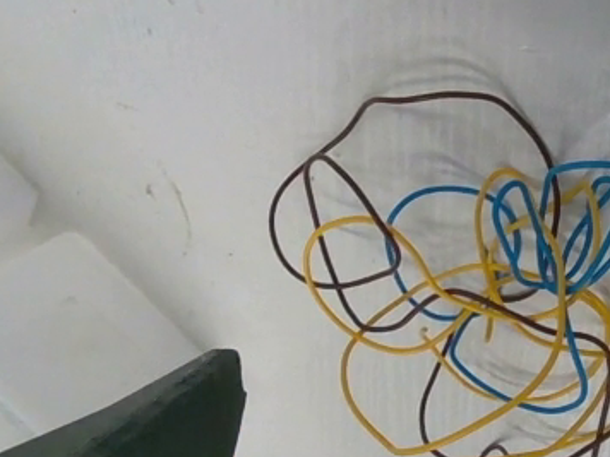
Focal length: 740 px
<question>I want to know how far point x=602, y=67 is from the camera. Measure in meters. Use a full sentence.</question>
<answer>The estimated depth of point x=602, y=67 from the camera is 0.188 m.</answer>
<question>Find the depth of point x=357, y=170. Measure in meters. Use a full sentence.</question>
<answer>Point x=357, y=170 has a depth from the camera of 0.255 m.</answer>
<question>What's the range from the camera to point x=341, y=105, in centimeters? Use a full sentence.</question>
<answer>Looking through the camera, point x=341, y=105 is about 24.6 cm away.</answer>
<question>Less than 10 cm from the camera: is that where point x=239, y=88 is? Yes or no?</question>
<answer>no</answer>
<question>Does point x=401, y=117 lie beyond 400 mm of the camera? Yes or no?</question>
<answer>no</answer>
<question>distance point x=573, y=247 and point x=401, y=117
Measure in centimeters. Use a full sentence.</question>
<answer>The 3D distance between point x=573, y=247 and point x=401, y=117 comes to 6.8 cm.</answer>
